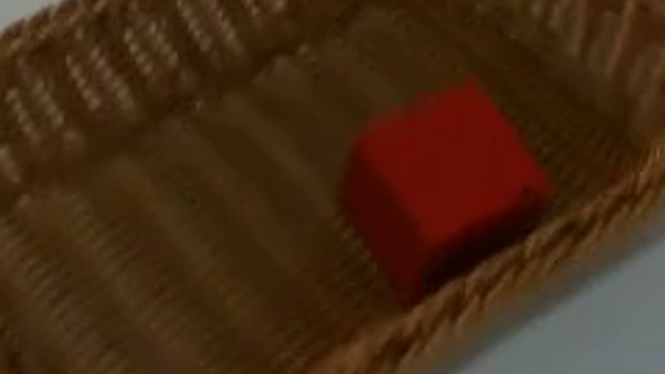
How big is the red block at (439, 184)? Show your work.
Physical size ≈ 6.6 cm
Endpoints: (361, 236), (516, 133)
Size in the image = √((516 − 361)² + (236 − 133)²) = 186 px
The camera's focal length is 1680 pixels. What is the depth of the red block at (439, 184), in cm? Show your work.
Depth = focal length × physical size ÷ size in the image = 1680 × 6.6 ÷ 186 = 59.6 cm
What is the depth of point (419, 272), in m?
0.56
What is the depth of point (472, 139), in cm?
57.1
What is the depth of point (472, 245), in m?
0.56
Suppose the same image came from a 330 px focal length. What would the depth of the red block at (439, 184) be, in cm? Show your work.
Depth = focal length × physical size ÷ size in the image = 330 × 6.6 ÷ 186 = 11.7 cm
